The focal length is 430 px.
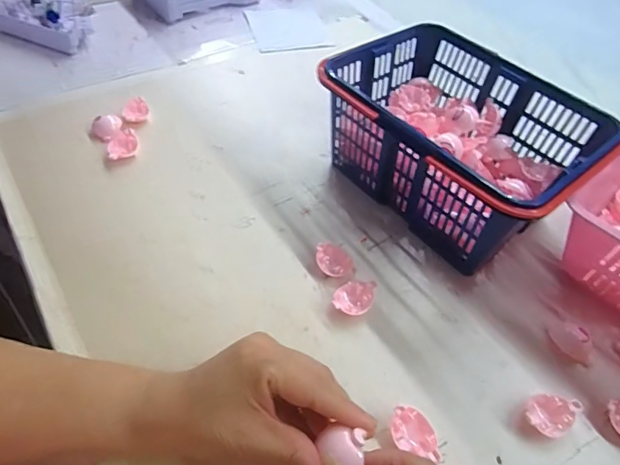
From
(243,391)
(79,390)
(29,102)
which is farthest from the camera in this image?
(29,102)

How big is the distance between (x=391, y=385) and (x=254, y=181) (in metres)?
0.241

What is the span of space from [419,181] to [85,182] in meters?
0.328

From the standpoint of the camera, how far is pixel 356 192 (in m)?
0.453

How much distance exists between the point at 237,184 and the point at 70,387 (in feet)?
0.808

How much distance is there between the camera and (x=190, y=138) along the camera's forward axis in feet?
1.588

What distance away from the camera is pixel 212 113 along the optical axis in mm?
513

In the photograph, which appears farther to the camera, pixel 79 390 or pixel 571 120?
pixel 571 120

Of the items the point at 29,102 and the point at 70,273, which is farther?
the point at 29,102

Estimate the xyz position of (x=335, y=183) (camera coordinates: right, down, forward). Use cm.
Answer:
(2.8, -5.2, 45.9)

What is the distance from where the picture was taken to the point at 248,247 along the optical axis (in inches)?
15.75

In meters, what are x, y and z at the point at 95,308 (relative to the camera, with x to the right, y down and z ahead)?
(-0.173, 0.062, 0.353)

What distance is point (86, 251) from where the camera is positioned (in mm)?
386

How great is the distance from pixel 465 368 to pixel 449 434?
54mm

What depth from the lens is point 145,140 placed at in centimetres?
47.5

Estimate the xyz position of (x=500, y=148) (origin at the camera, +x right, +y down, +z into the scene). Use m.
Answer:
(0.184, -0.081, 0.416)

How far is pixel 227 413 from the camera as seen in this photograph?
0.768 feet

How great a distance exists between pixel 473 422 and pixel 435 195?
0.177 meters

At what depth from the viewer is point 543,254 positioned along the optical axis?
0.414 meters

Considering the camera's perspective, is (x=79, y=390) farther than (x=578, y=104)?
No

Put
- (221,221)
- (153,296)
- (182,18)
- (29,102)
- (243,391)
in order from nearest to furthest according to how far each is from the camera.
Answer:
(243,391) → (153,296) → (221,221) → (29,102) → (182,18)

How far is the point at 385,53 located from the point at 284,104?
0.503ft

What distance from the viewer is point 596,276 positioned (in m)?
0.357
